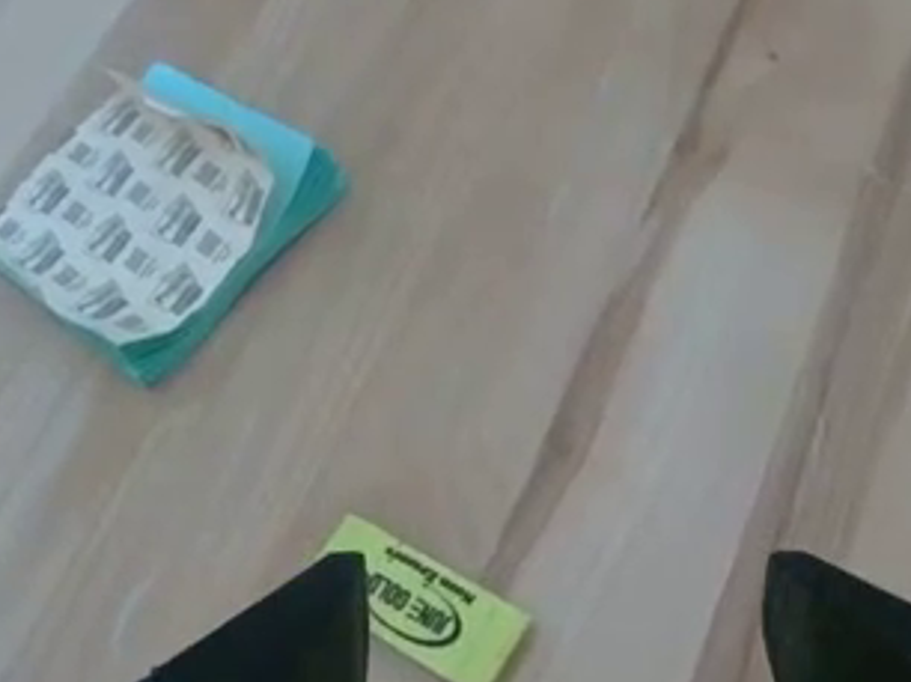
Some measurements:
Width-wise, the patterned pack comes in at 7.5 centimetres.
